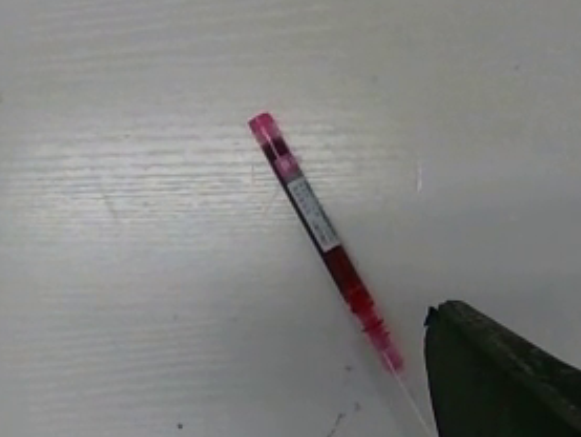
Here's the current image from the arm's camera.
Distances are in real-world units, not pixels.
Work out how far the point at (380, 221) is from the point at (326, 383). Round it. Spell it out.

seven centimetres

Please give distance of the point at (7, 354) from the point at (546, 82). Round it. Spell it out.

twenty-four centimetres

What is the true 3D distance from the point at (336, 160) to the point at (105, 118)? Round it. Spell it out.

nine centimetres

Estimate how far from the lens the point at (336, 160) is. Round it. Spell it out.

thirty-two centimetres

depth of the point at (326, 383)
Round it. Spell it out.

thirty-two centimetres

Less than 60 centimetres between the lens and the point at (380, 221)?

yes

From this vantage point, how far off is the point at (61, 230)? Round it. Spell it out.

thirty-three centimetres

